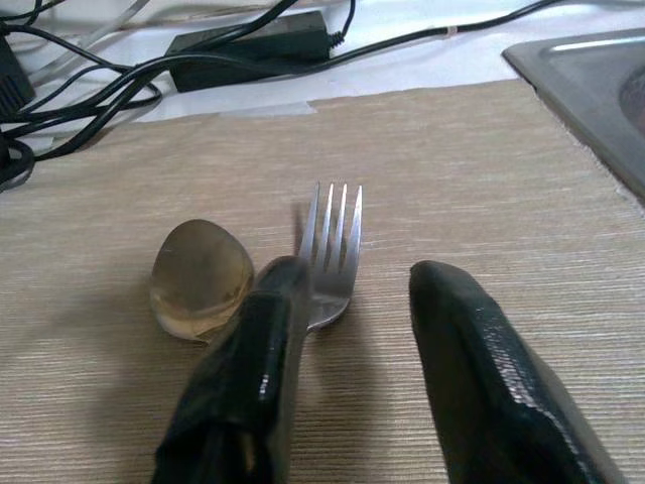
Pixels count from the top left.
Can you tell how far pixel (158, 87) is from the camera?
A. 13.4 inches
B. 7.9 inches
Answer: A
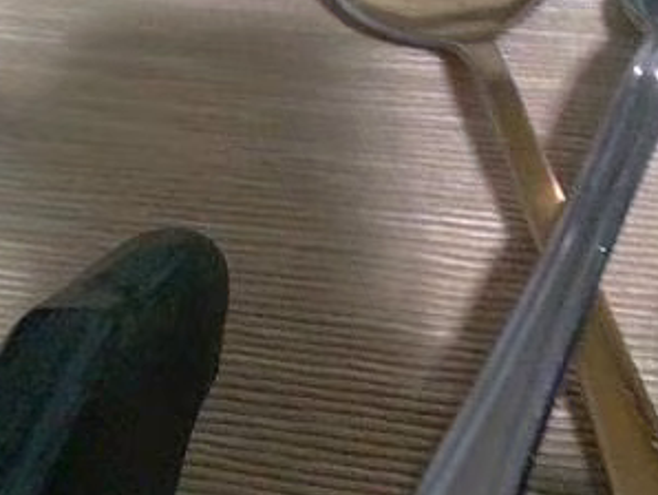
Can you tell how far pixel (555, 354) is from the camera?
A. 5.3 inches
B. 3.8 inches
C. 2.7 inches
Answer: B
